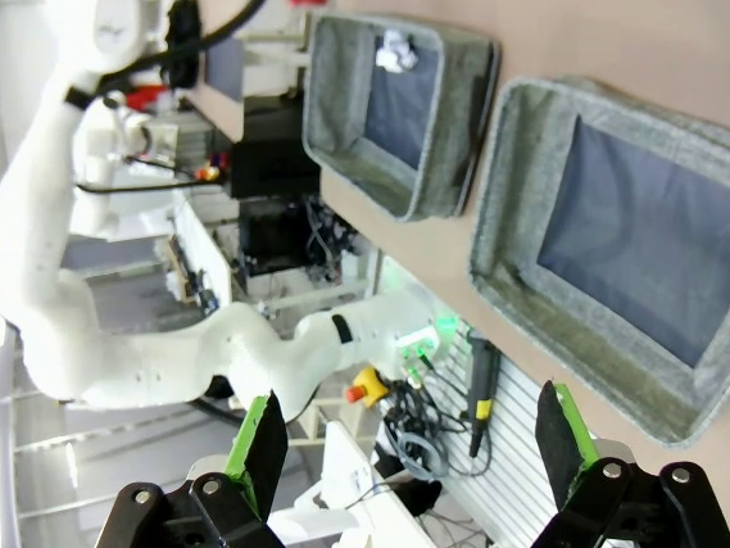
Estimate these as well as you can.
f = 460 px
Between the spot at (166, 505) and the spot at (368, 234), the greater distance from the camera belongs to the spot at (368, 234).
The distance from the camera to the spot at (639, 410) is 33 cm.
Looking at the spot at (8, 76) and the spot at (371, 266), the camera sits closer to the spot at (371, 266).
The camera sees the spot at (21, 526) at a depth of 206 cm.
The depth of the spot at (583, 21) is 37 cm.
A straight line from the spot at (21, 526) to the spot at (166, 505) would be 324 cm long.
